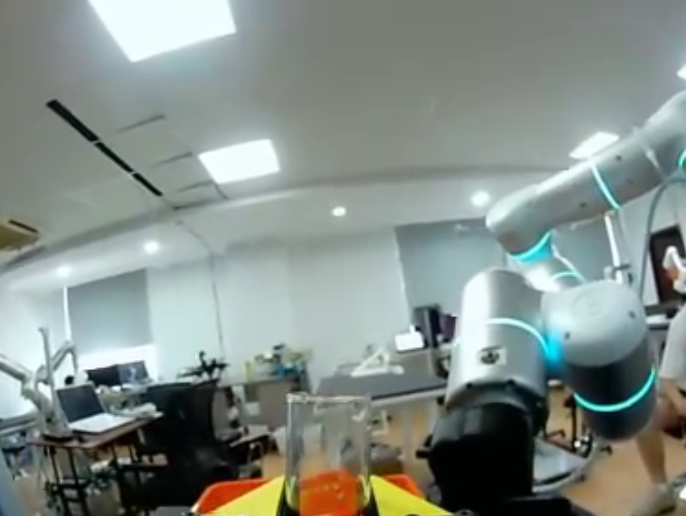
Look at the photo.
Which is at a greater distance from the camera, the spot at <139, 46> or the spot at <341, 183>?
the spot at <341, 183>

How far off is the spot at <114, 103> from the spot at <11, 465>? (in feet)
13.4 feet

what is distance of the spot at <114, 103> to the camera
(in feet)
6.5 feet

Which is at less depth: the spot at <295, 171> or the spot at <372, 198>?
the spot at <295, 171>

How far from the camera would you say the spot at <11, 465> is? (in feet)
9.0 feet

